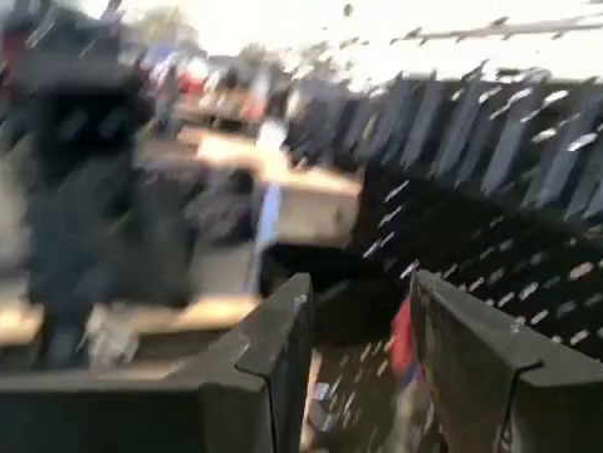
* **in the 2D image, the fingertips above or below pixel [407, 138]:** Below
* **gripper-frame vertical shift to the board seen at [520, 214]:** 3.6 cm down
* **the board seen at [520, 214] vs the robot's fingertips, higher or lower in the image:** Higher
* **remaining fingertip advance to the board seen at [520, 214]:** 17.1 cm
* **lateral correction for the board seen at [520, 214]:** Right
